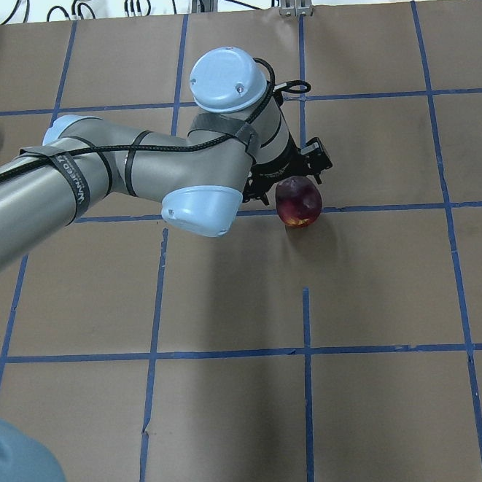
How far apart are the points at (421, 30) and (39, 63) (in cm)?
78.6
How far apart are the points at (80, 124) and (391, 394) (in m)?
0.557
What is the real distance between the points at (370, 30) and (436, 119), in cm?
24.8
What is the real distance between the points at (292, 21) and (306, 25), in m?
0.031
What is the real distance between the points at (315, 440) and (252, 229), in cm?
34.7
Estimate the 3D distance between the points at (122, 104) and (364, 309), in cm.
61.0
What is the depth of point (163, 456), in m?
0.737
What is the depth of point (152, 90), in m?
1.009
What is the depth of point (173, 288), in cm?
83.8
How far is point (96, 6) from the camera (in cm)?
121.8
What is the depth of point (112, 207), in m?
0.909
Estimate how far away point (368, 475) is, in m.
0.709
